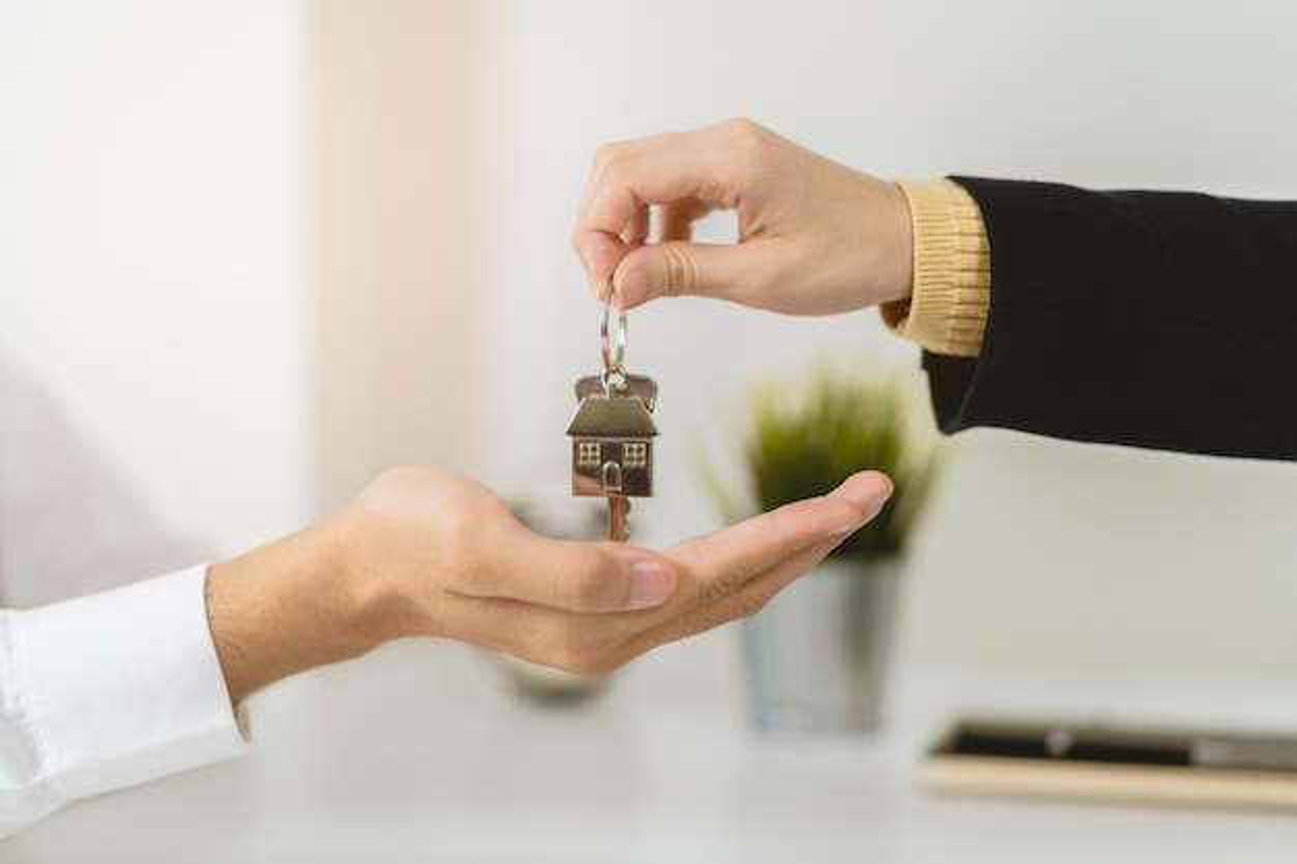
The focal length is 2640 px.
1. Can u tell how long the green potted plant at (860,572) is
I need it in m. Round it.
0.17 m
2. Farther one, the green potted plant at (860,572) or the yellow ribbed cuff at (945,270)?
The green potted plant
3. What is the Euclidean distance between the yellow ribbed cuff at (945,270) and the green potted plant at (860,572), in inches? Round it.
12 in
